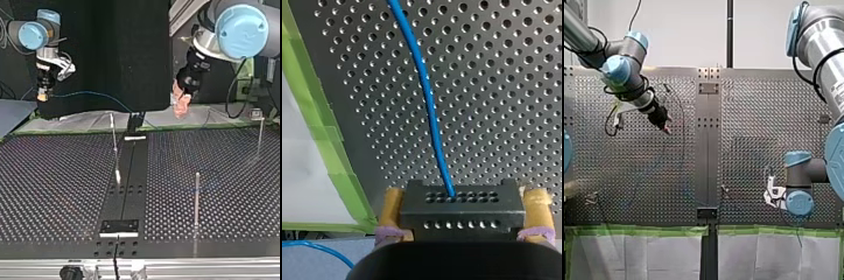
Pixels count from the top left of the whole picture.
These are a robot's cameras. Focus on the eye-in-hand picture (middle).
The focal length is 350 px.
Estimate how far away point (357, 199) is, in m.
0.56
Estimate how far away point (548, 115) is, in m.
0.41
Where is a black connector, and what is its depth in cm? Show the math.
Location: (462, 212)
Opposite edges: (400, 211), (522, 209)
Span in pixels = √((522 - 400)² + (211 - 209)²) = 122 px
Actual span ≈ 3.9 cm
Depth = focal length × actual span / span in pixels = 350 × 3.9 / 122 = 11.2 cm
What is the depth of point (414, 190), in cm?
12.3
